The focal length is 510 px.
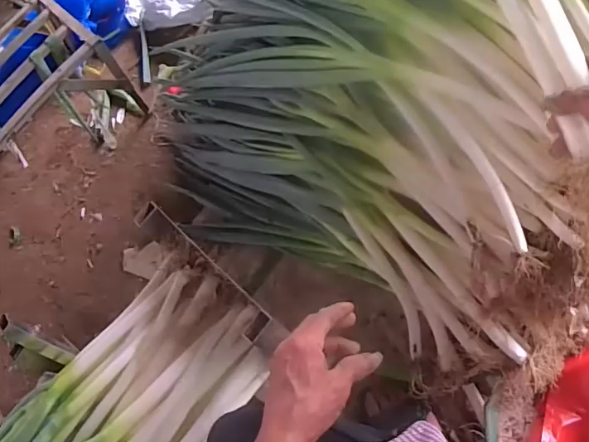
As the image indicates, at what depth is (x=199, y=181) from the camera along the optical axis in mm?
1210

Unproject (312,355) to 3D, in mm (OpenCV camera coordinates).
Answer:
(11, 112, 423)

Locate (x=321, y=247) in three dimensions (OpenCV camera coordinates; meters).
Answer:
(0.053, 0.052, 1.000)

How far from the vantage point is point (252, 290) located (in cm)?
105.5

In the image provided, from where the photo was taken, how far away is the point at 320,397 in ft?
1.330

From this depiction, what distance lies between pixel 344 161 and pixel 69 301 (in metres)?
0.847

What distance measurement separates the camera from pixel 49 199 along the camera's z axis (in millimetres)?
1440

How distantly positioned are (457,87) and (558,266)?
0.286m

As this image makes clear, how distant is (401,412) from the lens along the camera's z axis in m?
0.829

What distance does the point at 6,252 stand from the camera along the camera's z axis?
4.533 ft

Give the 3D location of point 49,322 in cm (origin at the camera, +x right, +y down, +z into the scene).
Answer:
(-65.3, 25.9, 119.5)

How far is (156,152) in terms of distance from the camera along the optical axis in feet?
4.503

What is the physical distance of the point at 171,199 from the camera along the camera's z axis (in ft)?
4.162

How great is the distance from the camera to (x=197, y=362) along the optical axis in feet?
2.346
